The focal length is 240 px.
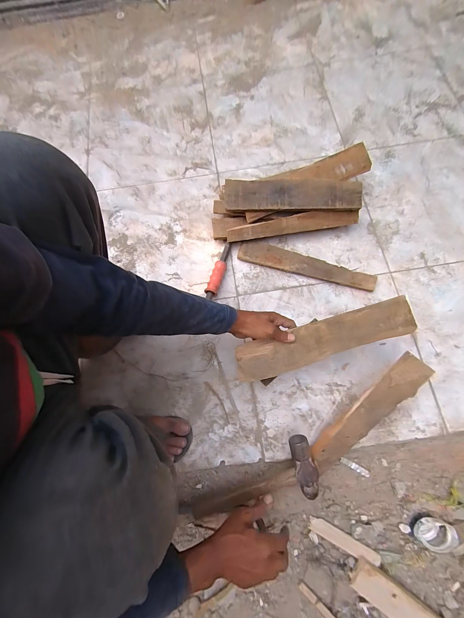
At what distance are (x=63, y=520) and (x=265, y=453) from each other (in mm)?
450

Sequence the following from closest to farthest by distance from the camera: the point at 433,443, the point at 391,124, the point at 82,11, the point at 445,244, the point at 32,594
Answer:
the point at 32,594, the point at 433,443, the point at 445,244, the point at 391,124, the point at 82,11

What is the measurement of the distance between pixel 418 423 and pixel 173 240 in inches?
29.14

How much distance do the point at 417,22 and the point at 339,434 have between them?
143.7 centimetres

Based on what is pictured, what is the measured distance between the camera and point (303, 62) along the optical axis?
2.805ft

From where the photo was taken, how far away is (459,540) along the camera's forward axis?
50.3cm

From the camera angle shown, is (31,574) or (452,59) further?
(452,59)

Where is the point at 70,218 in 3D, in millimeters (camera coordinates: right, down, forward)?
(-170, -95, 253)

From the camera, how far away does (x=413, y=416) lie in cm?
53.5

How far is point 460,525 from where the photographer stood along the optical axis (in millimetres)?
516

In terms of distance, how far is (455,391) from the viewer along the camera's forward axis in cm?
54.6

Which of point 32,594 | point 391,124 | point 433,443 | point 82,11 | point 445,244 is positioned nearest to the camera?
point 32,594

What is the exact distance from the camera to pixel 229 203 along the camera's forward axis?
61.3 centimetres

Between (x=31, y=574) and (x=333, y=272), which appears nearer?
(x=31, y=574)

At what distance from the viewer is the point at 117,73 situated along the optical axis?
2.919 ft

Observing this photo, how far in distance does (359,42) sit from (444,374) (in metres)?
1.155

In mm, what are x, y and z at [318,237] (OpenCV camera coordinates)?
(235, -196, 659)

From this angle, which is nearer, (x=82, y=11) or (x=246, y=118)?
(x=246, y=118)

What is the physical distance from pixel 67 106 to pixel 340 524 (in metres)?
1.486

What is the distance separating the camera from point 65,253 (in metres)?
0.263

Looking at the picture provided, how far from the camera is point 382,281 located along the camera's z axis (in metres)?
0.622

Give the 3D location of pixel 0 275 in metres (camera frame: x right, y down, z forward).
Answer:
(-0.189, -0.028, 0.197)

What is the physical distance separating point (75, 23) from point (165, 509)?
1694 millimetres
